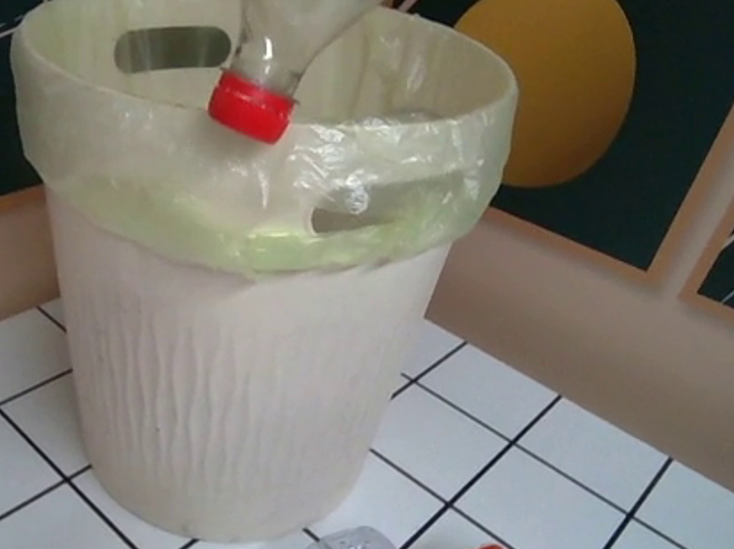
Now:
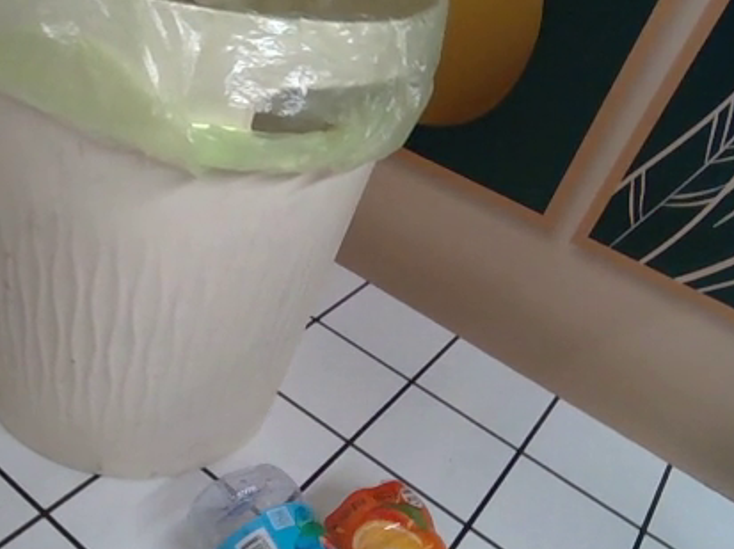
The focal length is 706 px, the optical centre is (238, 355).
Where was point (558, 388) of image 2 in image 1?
[672, 449]
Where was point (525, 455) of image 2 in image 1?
[635, 520]
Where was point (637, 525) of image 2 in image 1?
out of view
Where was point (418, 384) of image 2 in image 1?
[519, 445]
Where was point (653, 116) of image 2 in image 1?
out of view
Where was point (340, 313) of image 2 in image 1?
[437, 374]
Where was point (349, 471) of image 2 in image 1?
[448, 534]
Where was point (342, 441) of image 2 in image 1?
[441, 503]
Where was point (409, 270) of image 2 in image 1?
[508, 329]
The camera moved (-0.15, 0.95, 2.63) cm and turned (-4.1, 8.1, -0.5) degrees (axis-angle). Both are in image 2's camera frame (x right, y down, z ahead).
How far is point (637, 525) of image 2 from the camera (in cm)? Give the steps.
In image 1: out of view, so can't triangulate
Depth ≈ 51.5 cm
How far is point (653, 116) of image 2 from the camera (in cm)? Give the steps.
In image 1: out of view, so can't triangulate
Depth ≈ 53.7 cm
